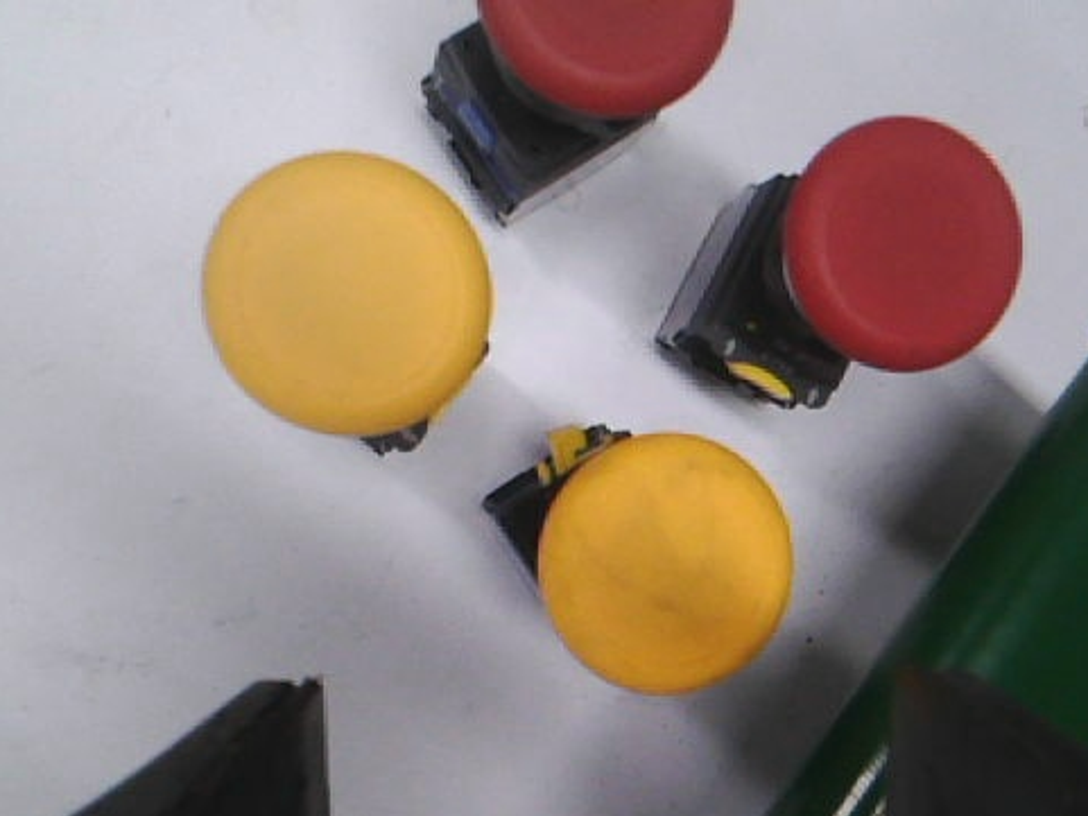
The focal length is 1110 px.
To keep the yellow button at (347, 276) in view, which half of the photo should you cover, the left or right?
a. left b. right
b
If you cut the photo vertically between the red button at (901, 231) and the yellow button at (347, 276), would the yellow button at (347, 276) be on the left-hand piece?
a. yes b. no
a
